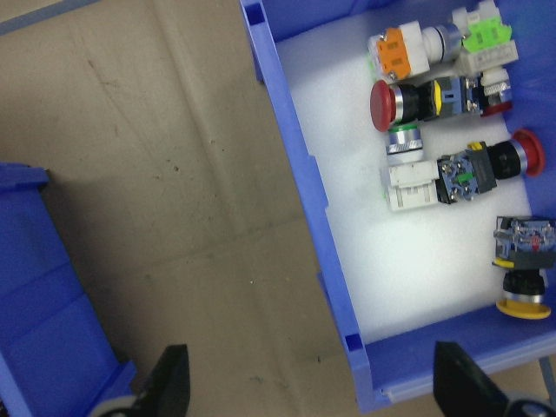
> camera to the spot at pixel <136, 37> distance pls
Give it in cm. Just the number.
33.8
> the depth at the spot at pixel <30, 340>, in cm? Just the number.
26.6
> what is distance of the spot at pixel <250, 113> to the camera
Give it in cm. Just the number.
34.7
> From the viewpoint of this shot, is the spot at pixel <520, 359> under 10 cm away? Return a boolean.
False
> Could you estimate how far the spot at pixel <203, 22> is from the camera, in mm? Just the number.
338
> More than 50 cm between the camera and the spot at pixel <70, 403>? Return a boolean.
False
